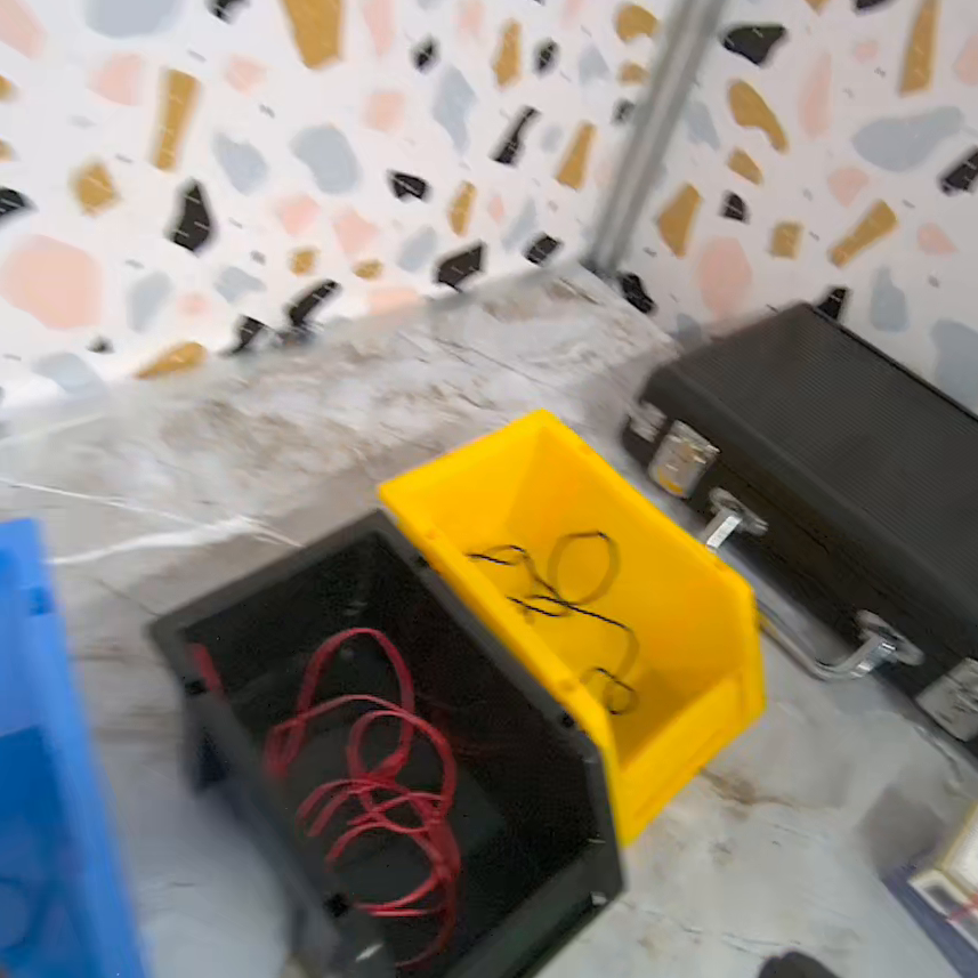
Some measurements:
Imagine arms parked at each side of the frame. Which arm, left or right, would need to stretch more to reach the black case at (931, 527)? left
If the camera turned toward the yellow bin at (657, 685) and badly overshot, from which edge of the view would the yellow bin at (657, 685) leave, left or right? left
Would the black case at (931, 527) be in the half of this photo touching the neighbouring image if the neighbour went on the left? no
